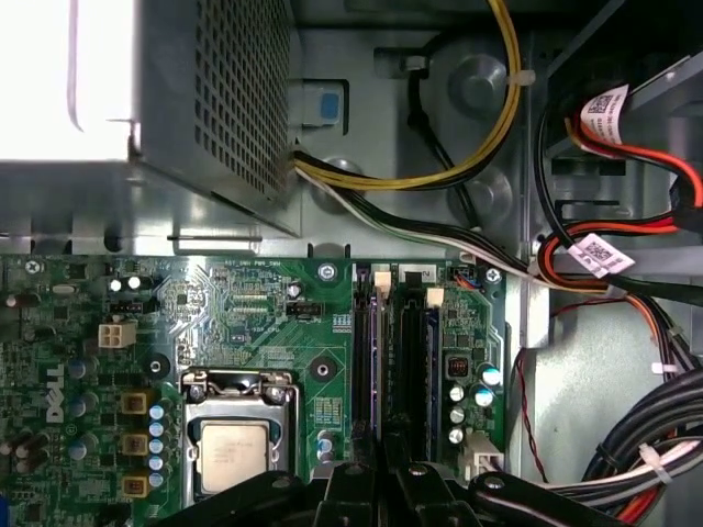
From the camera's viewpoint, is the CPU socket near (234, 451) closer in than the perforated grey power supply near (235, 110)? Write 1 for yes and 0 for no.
0
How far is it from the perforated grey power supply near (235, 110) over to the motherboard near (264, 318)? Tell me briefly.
Approximately 4.5 inches.
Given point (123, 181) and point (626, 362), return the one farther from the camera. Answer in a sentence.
The more distant is point (626, 362).
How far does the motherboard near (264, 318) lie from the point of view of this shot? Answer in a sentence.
The motherboard near (264, 318) sits about 7.6 inches away.
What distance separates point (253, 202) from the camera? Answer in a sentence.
I'd say 4.4 inches.
